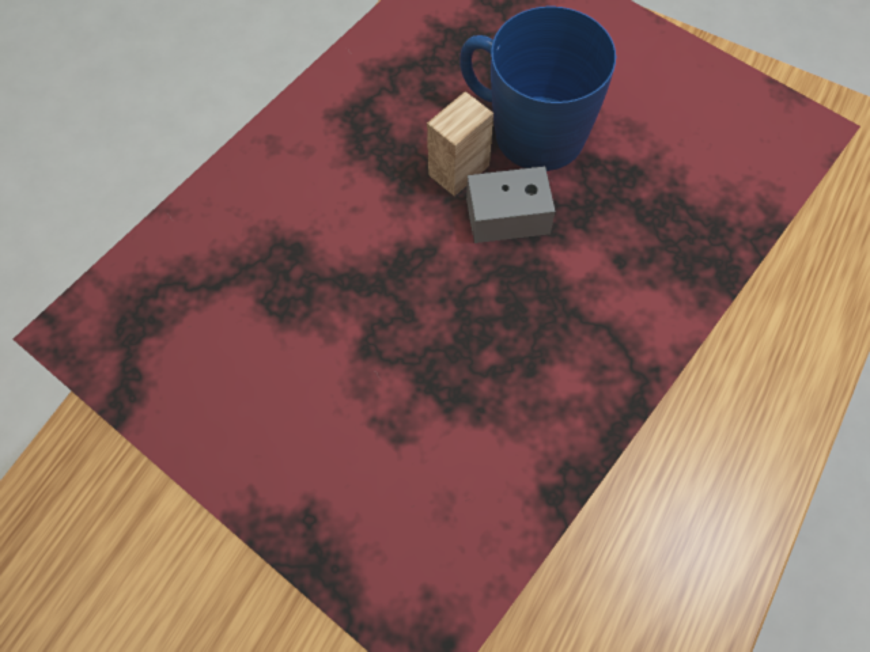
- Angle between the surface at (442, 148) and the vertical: 0°
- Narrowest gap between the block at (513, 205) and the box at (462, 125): 0.9 centimeters
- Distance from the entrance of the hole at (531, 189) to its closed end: 1.2 centimeters
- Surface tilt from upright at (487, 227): 0°
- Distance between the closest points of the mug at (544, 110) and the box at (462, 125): 1.0 centimeters
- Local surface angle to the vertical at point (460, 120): 90°
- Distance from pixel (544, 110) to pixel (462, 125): 6.2 centimeters
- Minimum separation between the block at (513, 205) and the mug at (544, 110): 1.4 centimeters
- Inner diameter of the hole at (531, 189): 1.0 centimeters
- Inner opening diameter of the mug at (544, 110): 9.0 centimeters
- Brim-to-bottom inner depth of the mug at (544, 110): 9.5 centimeters
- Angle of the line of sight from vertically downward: 24°
